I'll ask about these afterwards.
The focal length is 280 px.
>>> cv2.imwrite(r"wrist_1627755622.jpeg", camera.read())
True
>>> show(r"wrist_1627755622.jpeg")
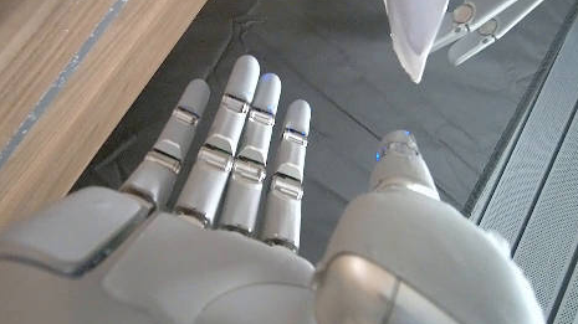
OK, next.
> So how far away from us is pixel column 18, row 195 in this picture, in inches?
12.1
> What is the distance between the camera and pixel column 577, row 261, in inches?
45.0
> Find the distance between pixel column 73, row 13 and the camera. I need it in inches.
8.6
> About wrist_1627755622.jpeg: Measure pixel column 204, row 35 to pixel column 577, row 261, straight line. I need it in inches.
58.9
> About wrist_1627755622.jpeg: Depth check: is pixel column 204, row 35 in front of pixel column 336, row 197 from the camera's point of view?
Yes
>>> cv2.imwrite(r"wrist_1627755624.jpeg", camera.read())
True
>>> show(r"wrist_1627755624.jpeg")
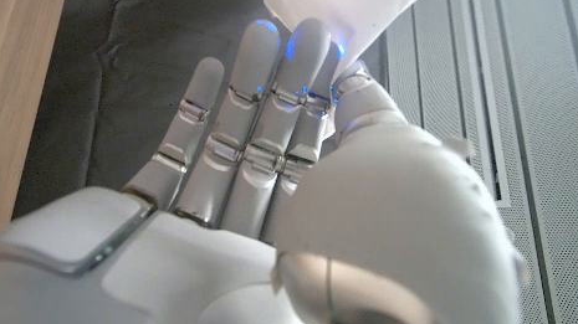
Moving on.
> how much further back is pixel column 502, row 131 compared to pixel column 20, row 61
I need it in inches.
35.4
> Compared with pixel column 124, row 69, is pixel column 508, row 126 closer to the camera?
No
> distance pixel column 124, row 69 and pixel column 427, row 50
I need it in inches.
60.9
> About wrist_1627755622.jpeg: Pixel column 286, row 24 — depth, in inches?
25.2
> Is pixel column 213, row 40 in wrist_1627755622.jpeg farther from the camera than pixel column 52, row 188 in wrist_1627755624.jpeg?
Yes
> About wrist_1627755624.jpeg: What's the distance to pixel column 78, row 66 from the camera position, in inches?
18.9
